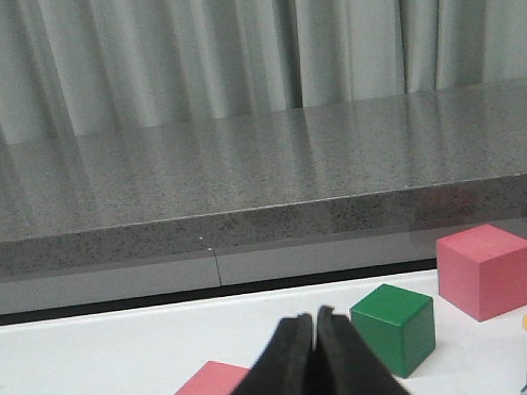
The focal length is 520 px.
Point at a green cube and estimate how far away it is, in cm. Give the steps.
Position in the image: (393, 318)
Opposite edges: (372, 292), (428, 354)
Span in pixels = √((428 - 372)² + (354 - 292)²) = 84 px
Real span ≈ 6.5 cm
Depth = focal length · real span / span in pixels = 520 · 6.5 / 84 = 40.2 cm
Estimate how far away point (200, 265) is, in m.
0.56
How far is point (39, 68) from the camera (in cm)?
115.4
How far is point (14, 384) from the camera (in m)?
0.47
